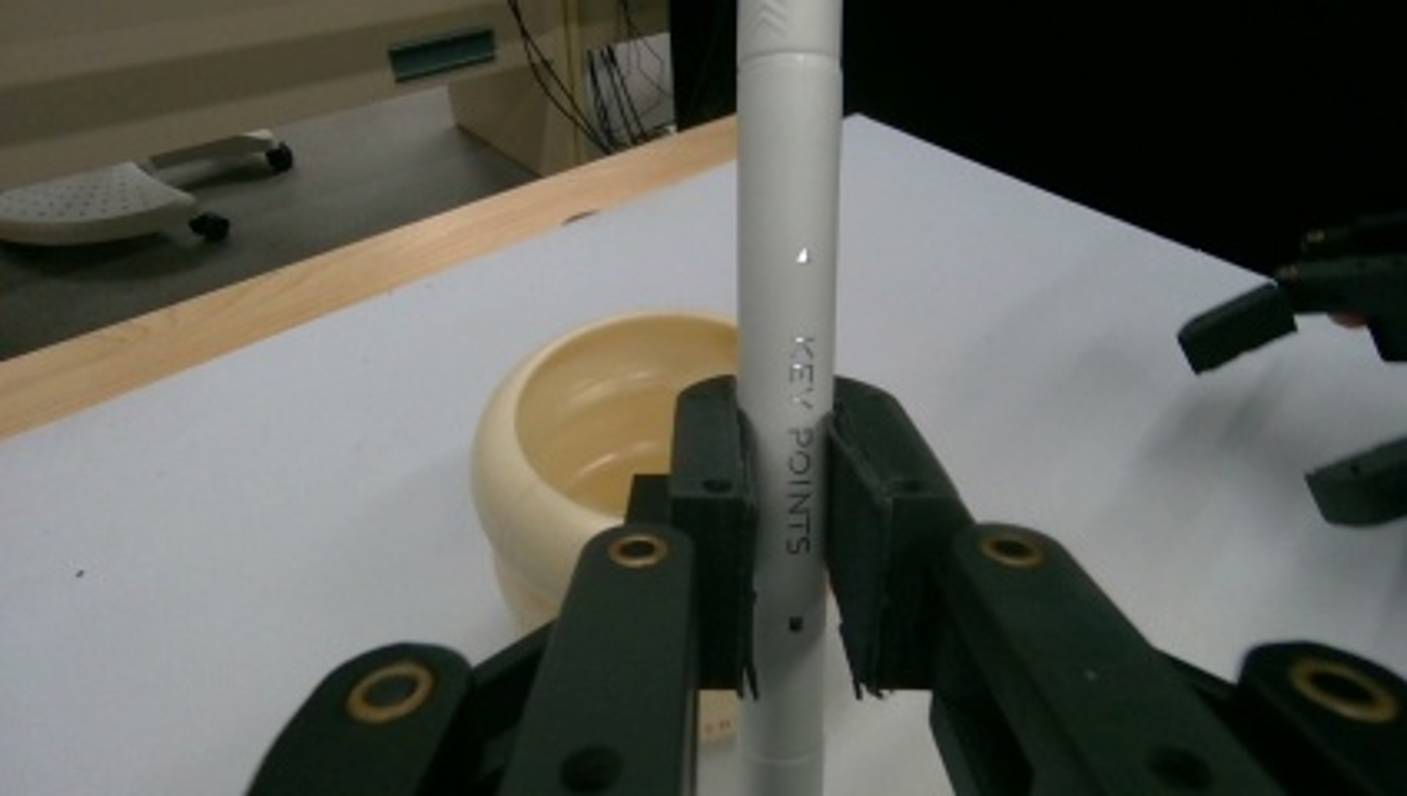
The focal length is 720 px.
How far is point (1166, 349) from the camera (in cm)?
37.2
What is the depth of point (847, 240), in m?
0.444
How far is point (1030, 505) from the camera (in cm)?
29.3
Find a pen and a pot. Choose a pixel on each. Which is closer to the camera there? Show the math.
Pen: pixel (788, 333), depth ≈ 9.0 cm
Pot: pixel (572, 436), depth ≈ 21.5 cm
Compare the depths: 9.0 < 21.5
Closer to the camera: pen
